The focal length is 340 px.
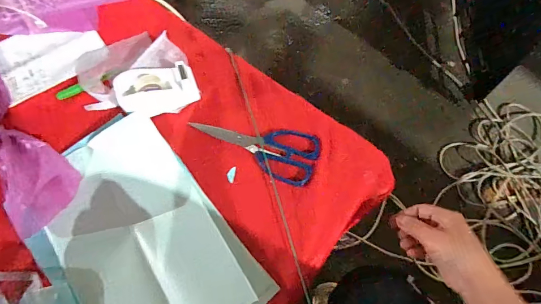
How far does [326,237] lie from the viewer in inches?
16.47

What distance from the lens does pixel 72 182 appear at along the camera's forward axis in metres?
0.422

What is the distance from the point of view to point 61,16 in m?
0.496

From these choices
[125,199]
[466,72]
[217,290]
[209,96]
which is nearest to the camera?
[217,290]

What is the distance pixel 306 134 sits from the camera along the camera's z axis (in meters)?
0.465

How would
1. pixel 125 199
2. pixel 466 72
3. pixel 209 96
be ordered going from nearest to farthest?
1. pixel 125 199
2. pixel 209 96
3. pixel 466 72

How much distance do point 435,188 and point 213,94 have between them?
0.800 meters

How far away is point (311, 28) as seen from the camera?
1218 mm

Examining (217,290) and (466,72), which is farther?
(466,72)

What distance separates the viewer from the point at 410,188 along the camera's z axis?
3.464 ft

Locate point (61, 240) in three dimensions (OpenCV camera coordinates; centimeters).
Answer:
(-24.8, 10.5, 40.5)

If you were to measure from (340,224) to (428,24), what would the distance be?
42.10 inches

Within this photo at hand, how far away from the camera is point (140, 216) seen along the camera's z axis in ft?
1.402

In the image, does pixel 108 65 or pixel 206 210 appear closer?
pixel 206 210

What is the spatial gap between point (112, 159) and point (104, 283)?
0.494 feet

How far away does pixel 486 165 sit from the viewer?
3.185ft

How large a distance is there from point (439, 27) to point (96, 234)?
1243mm

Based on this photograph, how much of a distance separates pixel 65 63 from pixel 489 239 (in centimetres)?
105.8

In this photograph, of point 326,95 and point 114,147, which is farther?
point 326,95

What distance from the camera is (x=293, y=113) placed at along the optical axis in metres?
0.480

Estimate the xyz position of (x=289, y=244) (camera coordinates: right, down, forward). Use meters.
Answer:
(0.023, 0.112, 0.410)

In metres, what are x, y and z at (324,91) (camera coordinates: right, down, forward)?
(0.200, -0.223, 1.257)

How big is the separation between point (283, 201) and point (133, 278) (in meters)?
0.200
